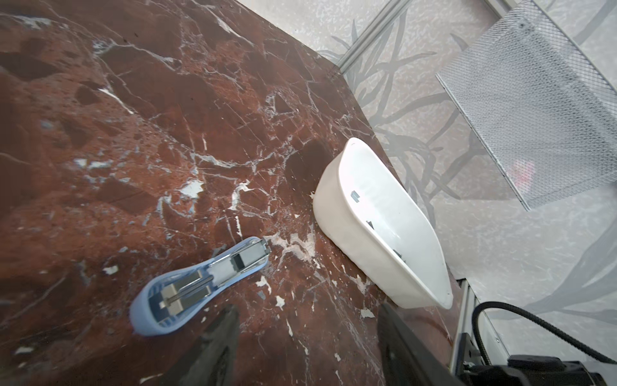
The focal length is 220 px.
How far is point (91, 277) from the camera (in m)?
0.127
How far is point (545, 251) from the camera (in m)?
0.505
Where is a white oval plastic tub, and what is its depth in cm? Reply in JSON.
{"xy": [363, 231], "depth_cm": 24.2}
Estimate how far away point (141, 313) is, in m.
0.104
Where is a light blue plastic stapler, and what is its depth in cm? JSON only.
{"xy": [172, 298], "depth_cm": 12.1}
